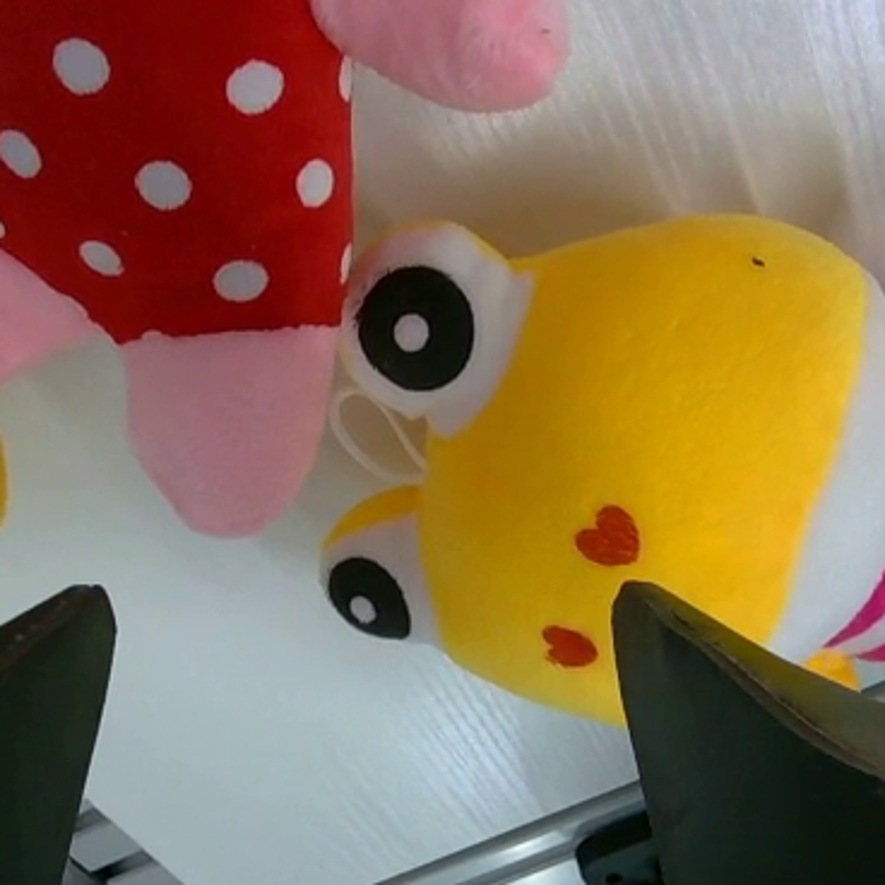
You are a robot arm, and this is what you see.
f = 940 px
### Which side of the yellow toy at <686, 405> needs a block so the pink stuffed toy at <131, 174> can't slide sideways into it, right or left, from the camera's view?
left

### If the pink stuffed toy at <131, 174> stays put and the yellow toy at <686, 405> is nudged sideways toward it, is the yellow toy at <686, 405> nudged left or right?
left

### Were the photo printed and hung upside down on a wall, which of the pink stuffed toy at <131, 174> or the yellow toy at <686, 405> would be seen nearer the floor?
the pink stuffed toy

